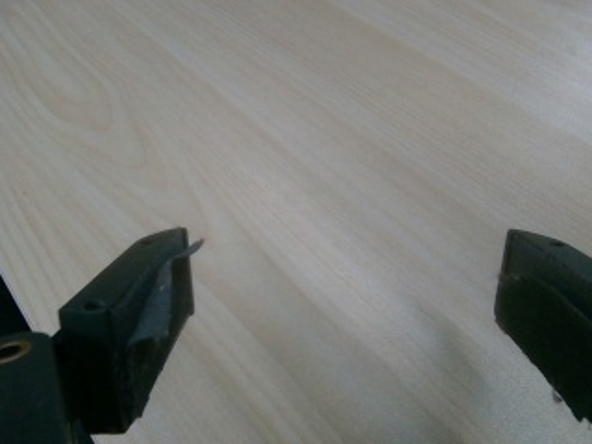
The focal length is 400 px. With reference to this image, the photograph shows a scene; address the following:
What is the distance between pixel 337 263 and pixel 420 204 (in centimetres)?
3.9

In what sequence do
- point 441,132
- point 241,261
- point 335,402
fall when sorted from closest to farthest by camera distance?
point 335,402
point 241,261
point 441,132

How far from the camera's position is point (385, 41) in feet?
0.634

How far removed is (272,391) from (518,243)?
0.264 ft

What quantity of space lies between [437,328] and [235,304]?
6.6 centimetres

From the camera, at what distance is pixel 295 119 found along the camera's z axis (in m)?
0.173

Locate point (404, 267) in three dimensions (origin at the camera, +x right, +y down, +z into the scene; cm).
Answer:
(3.7, 1.5, 13.6)

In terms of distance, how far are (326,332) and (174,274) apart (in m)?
0.060

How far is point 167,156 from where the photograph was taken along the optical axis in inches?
6.68

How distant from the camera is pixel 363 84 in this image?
18.0cm

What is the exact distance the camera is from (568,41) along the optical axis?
0.600ft

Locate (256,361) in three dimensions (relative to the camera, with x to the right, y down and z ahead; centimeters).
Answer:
(-1.2, 4.4, 12.6)

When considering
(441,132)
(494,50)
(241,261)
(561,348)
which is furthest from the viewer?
(494,50)

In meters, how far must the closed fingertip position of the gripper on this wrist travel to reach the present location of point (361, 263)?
0.030

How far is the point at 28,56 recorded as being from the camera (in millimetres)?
212

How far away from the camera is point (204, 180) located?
6.37 inches

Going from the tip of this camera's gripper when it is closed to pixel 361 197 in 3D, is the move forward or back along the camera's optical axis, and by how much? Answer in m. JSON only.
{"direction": "forward", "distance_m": 0.039}

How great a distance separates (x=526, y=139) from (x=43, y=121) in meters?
0.211

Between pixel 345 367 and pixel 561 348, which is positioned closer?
pixel 561 348

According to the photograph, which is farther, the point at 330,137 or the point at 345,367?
the point at 330,137

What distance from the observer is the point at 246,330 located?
0.131 metres

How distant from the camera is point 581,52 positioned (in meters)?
0.179

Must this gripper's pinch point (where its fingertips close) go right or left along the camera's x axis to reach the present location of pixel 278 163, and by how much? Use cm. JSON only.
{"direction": "left", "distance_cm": 1.9}

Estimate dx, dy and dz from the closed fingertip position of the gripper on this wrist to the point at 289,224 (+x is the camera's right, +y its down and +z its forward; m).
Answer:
(-0.014, -0.005, 0.036)

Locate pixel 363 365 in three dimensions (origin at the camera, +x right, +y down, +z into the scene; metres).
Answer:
(0.021, 0.044, 0.122)

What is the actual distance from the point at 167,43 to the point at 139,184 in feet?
0.287

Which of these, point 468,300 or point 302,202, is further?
point 302,202
